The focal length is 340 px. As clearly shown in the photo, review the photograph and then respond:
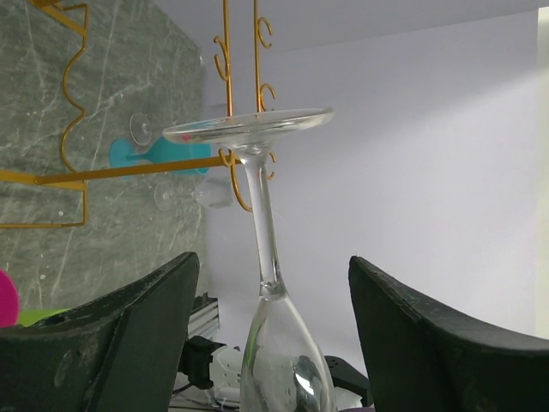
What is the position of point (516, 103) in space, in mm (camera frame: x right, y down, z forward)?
(588, -253, 802)

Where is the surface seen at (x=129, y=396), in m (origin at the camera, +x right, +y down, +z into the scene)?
(-0.037, 0.048, 0.085)

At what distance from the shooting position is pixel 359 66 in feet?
2.957

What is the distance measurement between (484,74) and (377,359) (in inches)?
36.94

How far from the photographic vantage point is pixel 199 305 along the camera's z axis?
921 mm

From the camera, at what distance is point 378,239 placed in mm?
891

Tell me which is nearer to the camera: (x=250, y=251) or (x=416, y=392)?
(x=416, y=392)

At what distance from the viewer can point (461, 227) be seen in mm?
843

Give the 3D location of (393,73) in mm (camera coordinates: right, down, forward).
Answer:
(315, -354, 877)

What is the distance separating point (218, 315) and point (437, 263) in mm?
631

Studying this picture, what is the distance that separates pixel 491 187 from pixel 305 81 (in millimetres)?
557

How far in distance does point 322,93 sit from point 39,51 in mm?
659

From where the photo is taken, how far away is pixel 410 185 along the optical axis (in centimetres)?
86.9

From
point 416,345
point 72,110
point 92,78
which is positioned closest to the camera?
point 416,345

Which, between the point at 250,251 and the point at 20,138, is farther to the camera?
the point at 250,251

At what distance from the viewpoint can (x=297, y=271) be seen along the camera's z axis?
943 millimetres

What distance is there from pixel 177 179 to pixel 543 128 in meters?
0.888

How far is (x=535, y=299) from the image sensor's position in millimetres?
809

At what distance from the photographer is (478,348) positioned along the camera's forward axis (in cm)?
6.2

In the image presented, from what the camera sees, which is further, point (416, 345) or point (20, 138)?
point (20, 138)

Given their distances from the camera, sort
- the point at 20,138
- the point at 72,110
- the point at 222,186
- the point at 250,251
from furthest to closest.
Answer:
the point at 250,251 > the point at 222,186 > the point at 72,110 > the point at 20,138

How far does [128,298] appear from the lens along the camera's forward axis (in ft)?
0.301

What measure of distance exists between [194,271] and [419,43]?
0.943m
